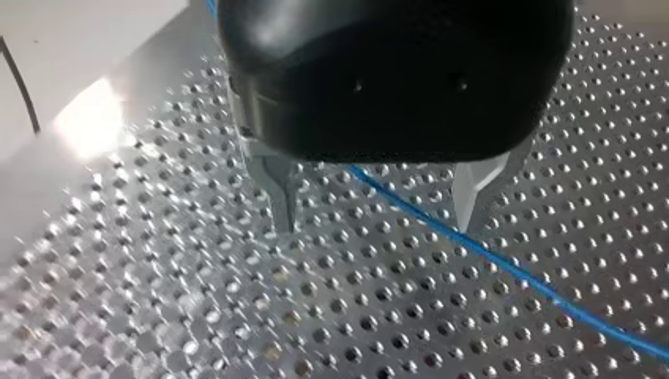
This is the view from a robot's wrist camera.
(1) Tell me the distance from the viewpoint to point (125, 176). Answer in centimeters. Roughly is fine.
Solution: 31 centimeters
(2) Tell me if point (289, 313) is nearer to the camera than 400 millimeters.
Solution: Yes
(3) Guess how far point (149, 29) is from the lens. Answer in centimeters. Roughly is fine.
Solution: 39 centimeters
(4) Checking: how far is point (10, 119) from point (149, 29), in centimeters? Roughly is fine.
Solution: 12 centimeters
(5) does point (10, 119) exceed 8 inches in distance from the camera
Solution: Yes
